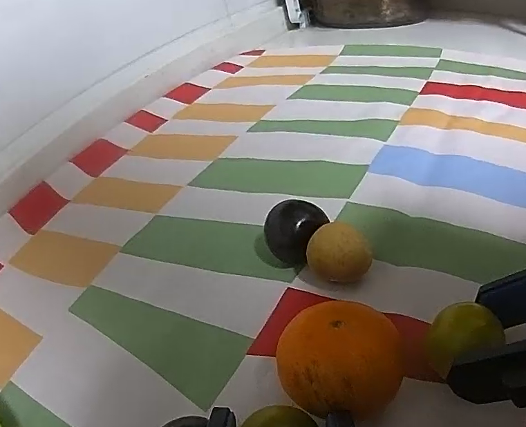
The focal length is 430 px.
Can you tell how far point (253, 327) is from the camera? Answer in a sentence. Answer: The depth is 6.8 inches.
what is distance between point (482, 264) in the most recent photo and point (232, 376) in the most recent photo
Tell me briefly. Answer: Best guess: 4.7 inches.
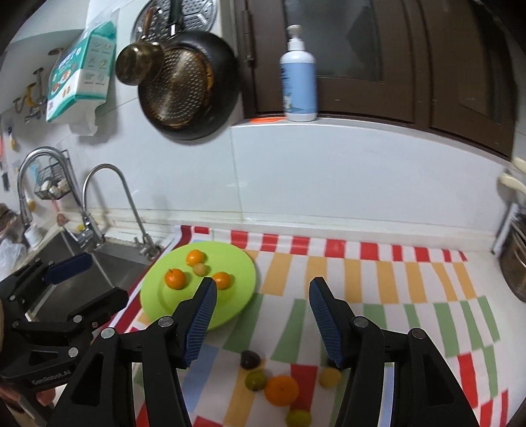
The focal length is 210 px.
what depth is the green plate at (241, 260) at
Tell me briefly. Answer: Maybe 15.2 inches.
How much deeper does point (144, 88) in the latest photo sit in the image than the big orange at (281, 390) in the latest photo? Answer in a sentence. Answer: My estimate is 5.3 inches.
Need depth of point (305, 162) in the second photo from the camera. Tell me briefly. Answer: Looks like 14.5 inches.
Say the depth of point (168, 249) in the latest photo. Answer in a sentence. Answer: It's roughly 18.2 inches from the lens.
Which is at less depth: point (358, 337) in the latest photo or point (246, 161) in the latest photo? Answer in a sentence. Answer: Point (358, 337) in the latest photo is nearer the lens.
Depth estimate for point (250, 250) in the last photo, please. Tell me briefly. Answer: Estimated at 17.2 inches.
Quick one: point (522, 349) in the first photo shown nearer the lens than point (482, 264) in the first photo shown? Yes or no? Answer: Yes
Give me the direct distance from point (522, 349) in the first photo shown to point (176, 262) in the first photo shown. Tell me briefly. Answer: About 6.8 inches, straight-line.
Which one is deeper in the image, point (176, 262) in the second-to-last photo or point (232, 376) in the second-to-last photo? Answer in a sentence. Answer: I think point (176, 262) in the second-to-last photo.
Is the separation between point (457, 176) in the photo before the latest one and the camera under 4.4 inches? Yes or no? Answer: No
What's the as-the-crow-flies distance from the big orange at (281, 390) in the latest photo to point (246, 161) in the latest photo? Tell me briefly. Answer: Looks like 14.7 inches.
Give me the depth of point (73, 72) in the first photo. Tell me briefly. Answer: About 14.7 inches.
